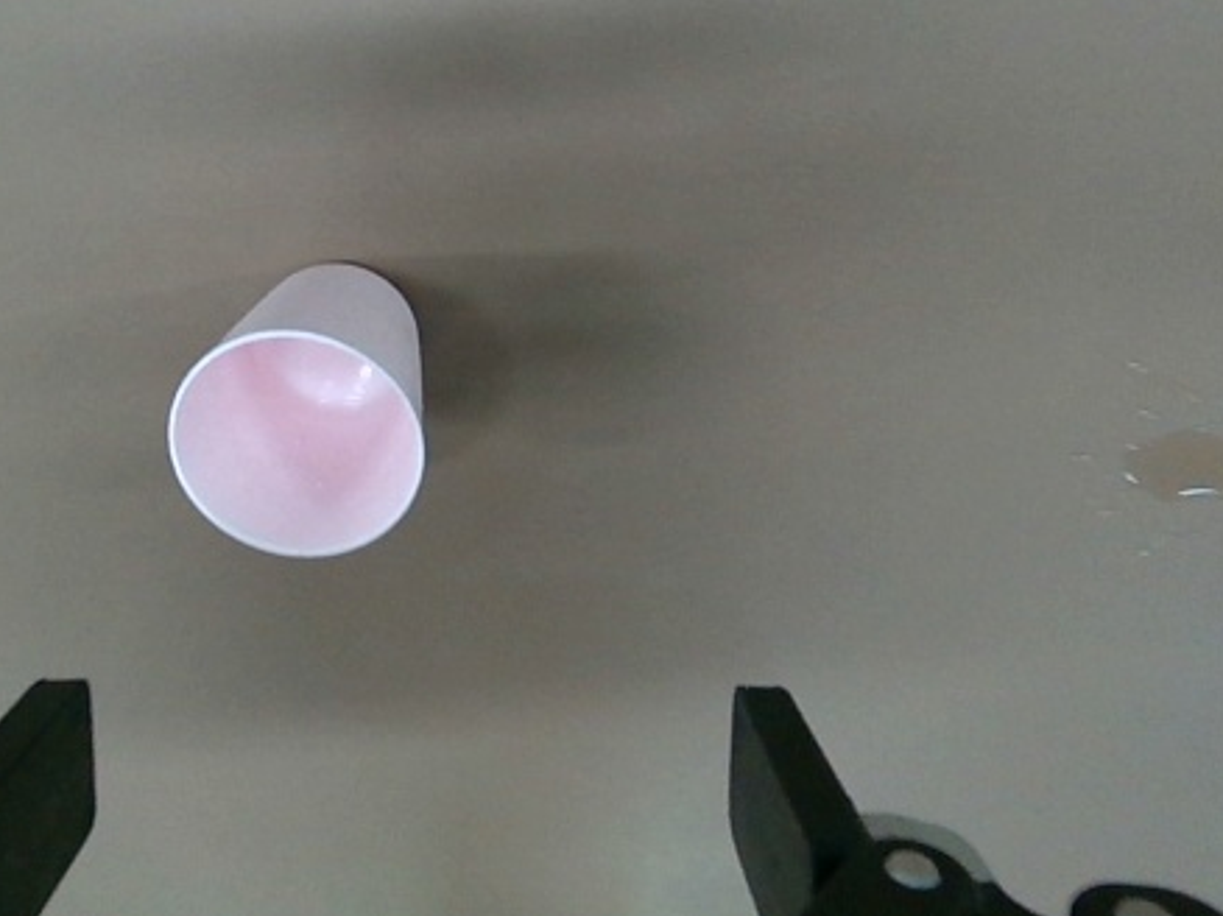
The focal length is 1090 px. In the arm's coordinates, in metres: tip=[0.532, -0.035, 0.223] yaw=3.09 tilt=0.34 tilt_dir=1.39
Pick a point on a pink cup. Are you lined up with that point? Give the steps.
Pink cup: at (294, 425)
Spot straight below the gripper: (483, 203)
Gap right in the picture ≈ -0.066 m
Gap up in the picture ≈ -0.073 m
Picture right, in the arm's axes = (cos(yaw), sin(yaw)) = (cos(3.09), sin(3.09)) = (-0.999, 0.052)
Picture up, in the arm's axes = (-sin(yaw), cos(yaw)) = (-0.052, -0.999)
Move = gap right × picture right + gap up × picture up = -0.066 × (-0.999, 0.052) + (-0.073) × (-0.052, -0.999) = (0.070, 0.069) m
Goal = tip + move = (0.532, -0.035) + (0.070, 0.069) = (0.602, 0.034) m
Length of the move = √(0.070² + 0.069²) = 0.098 m
Lined up (within 0.02 m)? 0.098 ≥ 0.02, so no
